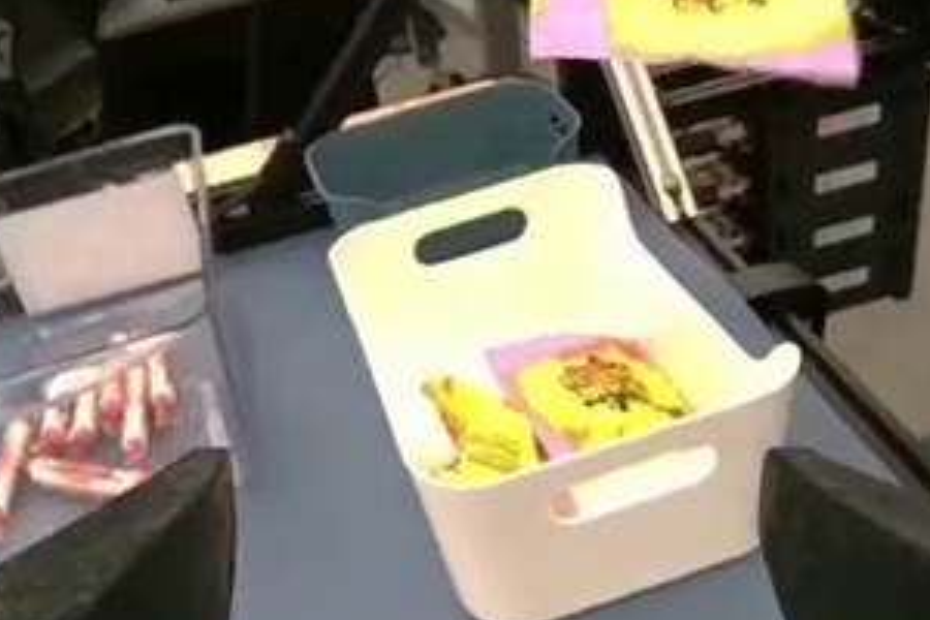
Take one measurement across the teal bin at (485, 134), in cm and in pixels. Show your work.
Real size ≈ 16.1 cm
Edge pixels: (316, 185), (571, 107)
Size in pixels = √((571 - 316)² + (185 - 107)²) = 267 px
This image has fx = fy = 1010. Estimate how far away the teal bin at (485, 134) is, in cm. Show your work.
Distance from the camera = focal length × real size / size in pixels = 1010 × 16.1 / 267 = 60.9 cm
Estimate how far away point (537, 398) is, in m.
0.43
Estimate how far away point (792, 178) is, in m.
0.69
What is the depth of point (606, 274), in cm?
47.9
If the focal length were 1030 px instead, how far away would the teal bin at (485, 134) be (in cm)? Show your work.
Distance from the camera = focal length × real size / size in pixels = 1030 × 16.1 / 267 = 62.1 cm
